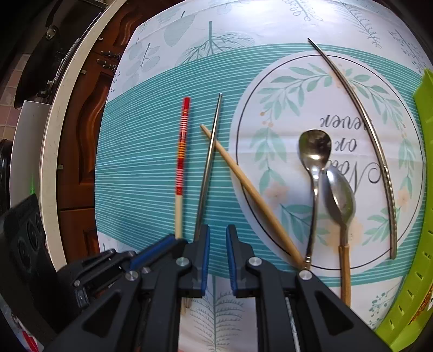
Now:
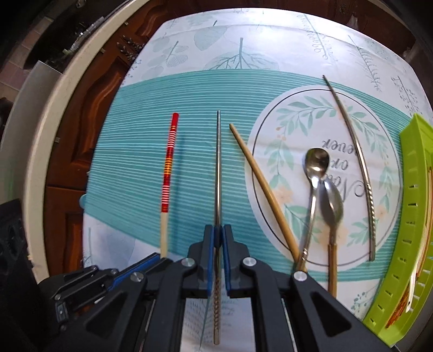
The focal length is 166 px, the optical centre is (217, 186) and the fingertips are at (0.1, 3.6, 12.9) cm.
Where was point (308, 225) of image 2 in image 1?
[312, 226]
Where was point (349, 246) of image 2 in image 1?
[365, 245]
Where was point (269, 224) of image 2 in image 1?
[265, 229]
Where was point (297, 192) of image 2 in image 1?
[294, 187]
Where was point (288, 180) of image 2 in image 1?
[282, 174]
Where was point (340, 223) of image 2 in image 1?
[352, 220]
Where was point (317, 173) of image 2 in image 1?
[317, 162]
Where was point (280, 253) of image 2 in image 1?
[281, 260]
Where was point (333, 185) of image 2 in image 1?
[339, 174]
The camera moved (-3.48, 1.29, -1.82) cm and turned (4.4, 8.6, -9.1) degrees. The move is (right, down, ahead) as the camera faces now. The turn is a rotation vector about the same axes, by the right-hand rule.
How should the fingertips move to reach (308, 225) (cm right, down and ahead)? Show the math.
Match in image 1: (312, 226)
Lens distortion: noticeable, but triangulation still works here
With the camera's turn undone = (312, 226) rotated by (-4.4, -8.6, 9.1) degrees = (275, 249)
Disparity in x = 275 − 308 = -33 px
Pixels from centre = 275 − 217 = 58 px
Depth = (focal length × move right − pixels from centre × move ahead) / disparity = (166 × (-3.48) − 58 × (-1.82)) / (-33) = (-577.68 − (-105.56)) / (-33) = -472.12 / (-33) = 14.3 cm
Right of the camera ≈ 9.1 cm
Down from the camera ≈ 3.9 cm
From the fingertips = (right, down, depth) − fingertips = (9.1, 3.9, 14.3) − (0.1, 3.6, 12.9) = (9.0, 0.3, 1.4) cm
Would closing now pinch that exact spot? no
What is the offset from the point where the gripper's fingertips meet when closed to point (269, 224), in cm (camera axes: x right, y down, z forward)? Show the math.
Match in image 1: (265, 229)
Lens distortion: small
With the camera's turn undone = (265, 229) rotated by (-4.4, -8.6, 9.1) degrees = (232, 247)
Disparity in x = 232 − 269 = -37 px
Pixels from centre = 232 − 217 = 15 px
Depth = (focal length × move right − pixels from centre × move ahead) / disparity = (166 × (-3.48) − 15 × (-1.82)) / (-37) = (-577.68 − (-27.3)) / (-37) = -550.38 / (-37) = 14.9 cm
Right of the camera ≈ 5.0 cm
Down from the camera ≈ 3.6 cm
From the fingertips = (right, down, depth) − fingertips = (5.0, 3.6, 14.9) − (0.1, 3.6, 12.9) = (4.9, 0.0, 2.0) cm
Would closing now pinch that exact spot? no
